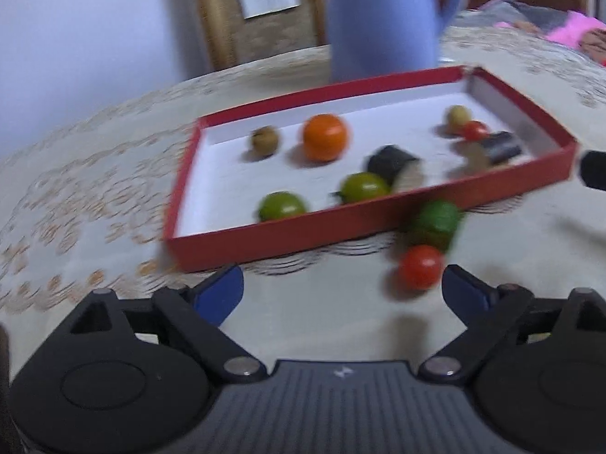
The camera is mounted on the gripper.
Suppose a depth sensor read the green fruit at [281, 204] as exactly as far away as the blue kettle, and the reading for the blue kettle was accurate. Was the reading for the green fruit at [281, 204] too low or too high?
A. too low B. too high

B. too high

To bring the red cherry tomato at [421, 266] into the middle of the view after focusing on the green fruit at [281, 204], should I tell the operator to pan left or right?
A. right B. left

A. right

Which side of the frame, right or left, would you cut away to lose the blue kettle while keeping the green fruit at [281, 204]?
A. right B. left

A. right

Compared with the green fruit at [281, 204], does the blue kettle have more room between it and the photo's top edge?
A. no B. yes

A. no

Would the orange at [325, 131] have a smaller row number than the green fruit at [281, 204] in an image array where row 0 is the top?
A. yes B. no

A. yes

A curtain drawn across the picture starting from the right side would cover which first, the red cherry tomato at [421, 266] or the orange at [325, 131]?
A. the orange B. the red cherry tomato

B. the red cherry tomato

